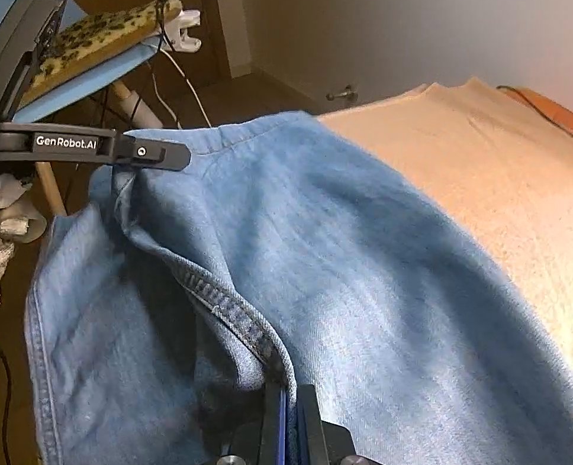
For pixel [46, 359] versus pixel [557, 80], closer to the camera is pixel [46, 359].
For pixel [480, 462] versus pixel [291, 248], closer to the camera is pixel [480, 462].
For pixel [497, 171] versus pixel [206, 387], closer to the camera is pixel [206, 387].
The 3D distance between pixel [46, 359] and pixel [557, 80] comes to 595 mm.
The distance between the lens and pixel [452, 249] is 171 mm.
